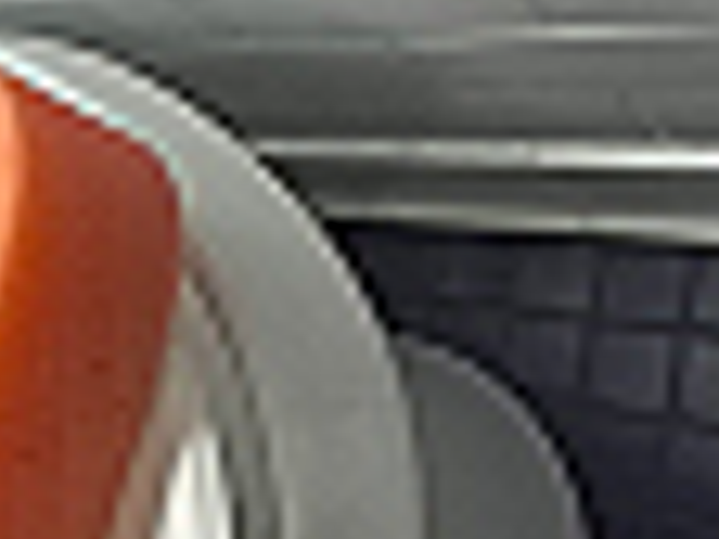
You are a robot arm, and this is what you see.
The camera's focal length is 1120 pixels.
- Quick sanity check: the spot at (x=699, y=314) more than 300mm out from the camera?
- yep
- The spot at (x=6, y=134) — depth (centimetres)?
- 24.0cm
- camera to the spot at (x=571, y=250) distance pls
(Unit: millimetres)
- 732mm
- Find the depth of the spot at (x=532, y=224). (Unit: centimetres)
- 73.6cm
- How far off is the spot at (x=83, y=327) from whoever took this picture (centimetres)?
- 25.4cm
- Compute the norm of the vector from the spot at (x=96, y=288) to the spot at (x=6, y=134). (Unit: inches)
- 1.6in
